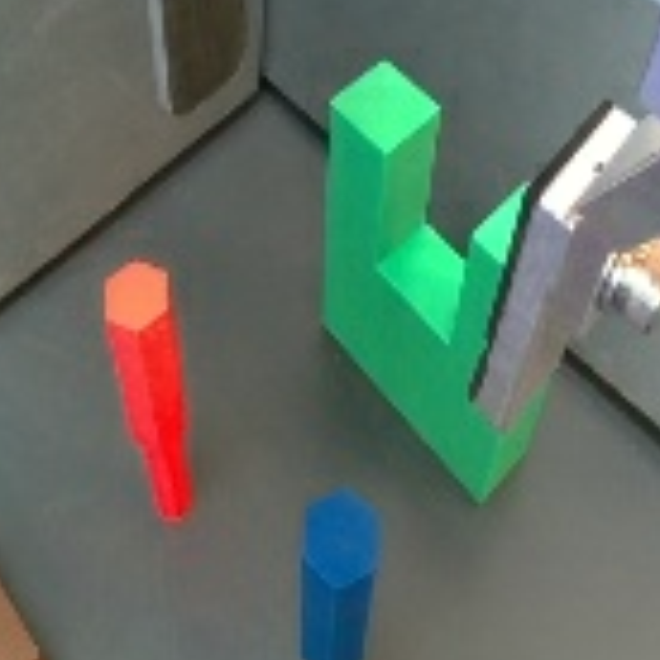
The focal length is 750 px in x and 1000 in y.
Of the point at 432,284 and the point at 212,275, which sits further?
the point at 212,275

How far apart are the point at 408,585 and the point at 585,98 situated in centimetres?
18.4

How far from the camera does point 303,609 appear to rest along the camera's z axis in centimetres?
21.7

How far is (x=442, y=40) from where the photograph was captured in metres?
0.39

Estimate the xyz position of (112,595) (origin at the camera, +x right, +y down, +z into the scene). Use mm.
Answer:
(-87, 79, 291)

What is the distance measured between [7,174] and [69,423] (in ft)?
0.32

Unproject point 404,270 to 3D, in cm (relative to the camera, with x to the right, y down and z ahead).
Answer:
(3.0, -1.8, 30.7)

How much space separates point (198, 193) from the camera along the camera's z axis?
40.1 centimetres

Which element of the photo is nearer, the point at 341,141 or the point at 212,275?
the point at 341,141

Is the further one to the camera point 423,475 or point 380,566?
point 423,475

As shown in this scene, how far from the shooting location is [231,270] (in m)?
0.38

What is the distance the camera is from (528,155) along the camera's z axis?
14.38 inches

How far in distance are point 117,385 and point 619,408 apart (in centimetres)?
23.0

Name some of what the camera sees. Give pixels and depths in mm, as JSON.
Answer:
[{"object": "red peg", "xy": [155, 389], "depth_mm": 249}, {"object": "blue peg", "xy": [332, 609], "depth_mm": 200}]

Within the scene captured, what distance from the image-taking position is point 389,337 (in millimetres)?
320

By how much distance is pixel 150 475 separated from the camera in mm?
291

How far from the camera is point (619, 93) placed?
1.122 feet

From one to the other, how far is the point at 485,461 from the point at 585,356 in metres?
0.08
